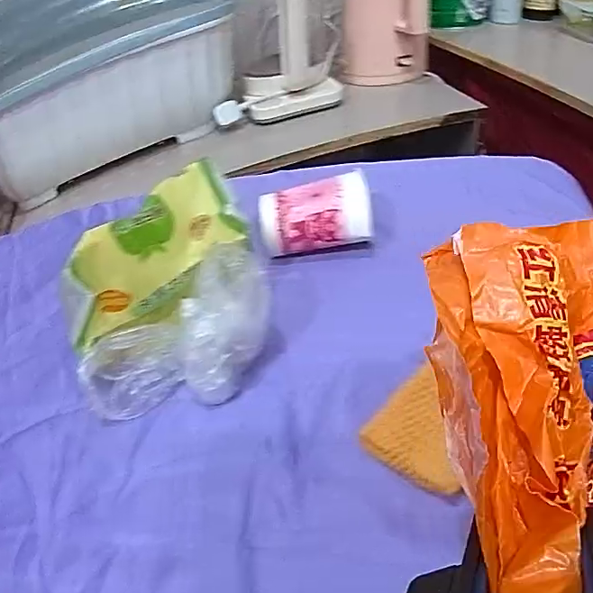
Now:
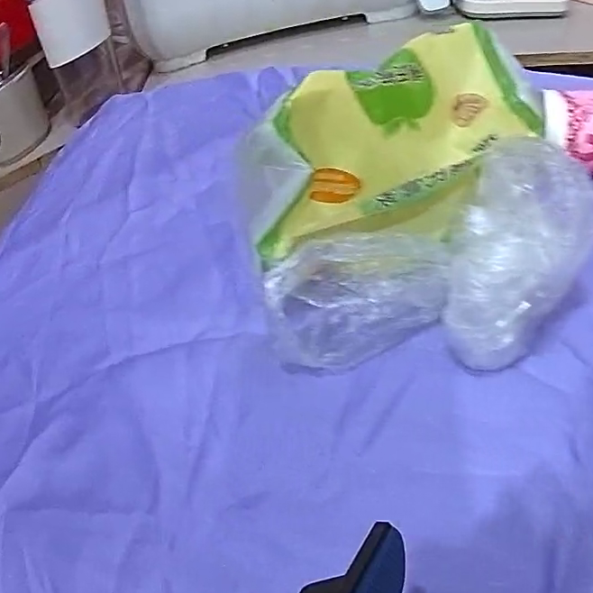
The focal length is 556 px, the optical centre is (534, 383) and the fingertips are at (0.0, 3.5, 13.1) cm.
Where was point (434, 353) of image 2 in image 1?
[186, 399]
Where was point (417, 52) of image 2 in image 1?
[161, 195]
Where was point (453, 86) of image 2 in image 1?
[188, 213]
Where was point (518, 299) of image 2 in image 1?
[218, 353]
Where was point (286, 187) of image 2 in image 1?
[82, 308]
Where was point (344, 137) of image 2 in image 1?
[113, 268]
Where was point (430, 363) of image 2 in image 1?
[184, 406]
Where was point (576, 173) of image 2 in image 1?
[250, 261]
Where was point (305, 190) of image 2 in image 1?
[94, 307]
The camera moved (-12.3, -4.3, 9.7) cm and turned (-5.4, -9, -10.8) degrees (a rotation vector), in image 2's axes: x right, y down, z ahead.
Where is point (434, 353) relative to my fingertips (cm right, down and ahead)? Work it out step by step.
Match in image 1: (186, 399)
Lens distortion: too large to triangulate
Depth by eye: about 23.5 cm
Right of the camera = (x - centre x) * depth / focal length = (434 - 534) * 23.5 / 556 = -4.2 cm
Down from the camera = (y - centre y) * depth / focal length = (353 - 383) * 23.5 / 556 = -1.3 cm
From the fingertips = (right, down, depth) - fingertips = (-4.2, -1.3, 23.5) - (0.0, 3.5, 13.1) = (-4.2, -4.8, 10.4) cm
If I closed now, would that point be between the fingertips? no
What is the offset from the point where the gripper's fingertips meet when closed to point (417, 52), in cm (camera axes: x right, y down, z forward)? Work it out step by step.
Match in image 1: (161, 195)
Lens distortion: too large to triangulate
Depth by eye: about 23.0 cm
Right of the camera: about -5.6 cm
Down from the camera: about -16.0 cm
From the fingertips = (right, down, depth) - fingertips = (-5.6, -16.0, 23.0) - (0.0, 3.5, 13.1) = (-5.6, -19.5, 9.9) cm
If I closed now, would that point be between the fingertips? no
